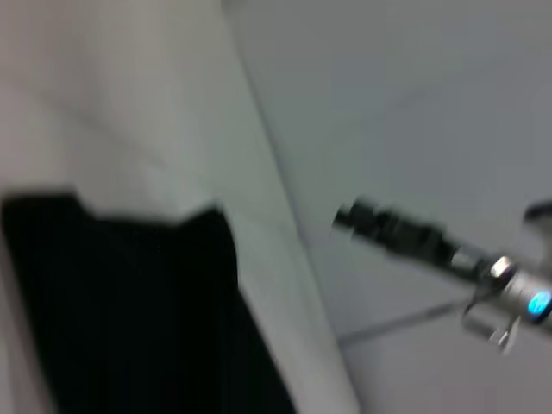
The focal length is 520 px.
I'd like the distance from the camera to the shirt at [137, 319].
36.7 cm.

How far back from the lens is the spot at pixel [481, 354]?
77.0 cm.

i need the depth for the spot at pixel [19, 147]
34.3 cm.

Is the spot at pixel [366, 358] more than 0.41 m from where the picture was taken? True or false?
True.

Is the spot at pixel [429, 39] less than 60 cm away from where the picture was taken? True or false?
False.

